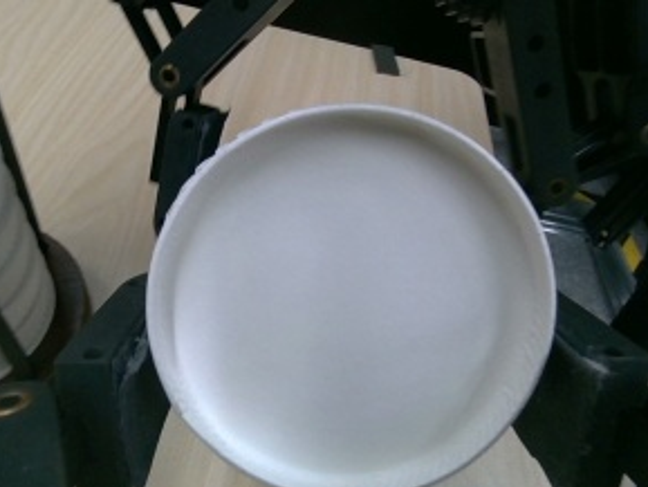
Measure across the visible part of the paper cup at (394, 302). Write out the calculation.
True size ≈ 5.8 cm
Edge pixels: (149, 302), (552, 302)
Apparent size = 552 - 149 = 403 px
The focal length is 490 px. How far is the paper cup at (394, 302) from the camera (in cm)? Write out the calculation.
Distance from the camera = focal length · true size / apparent size = 490 · 5.8 / 403 = 7.1 cm
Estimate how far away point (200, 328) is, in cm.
7.4
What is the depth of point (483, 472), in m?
0.206
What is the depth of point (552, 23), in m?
0.099
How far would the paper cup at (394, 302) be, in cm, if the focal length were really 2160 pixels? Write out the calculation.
Distance from the camera = focal length · true size / apparent size = 2160 · 5.8 / 403 = 31.1 cm
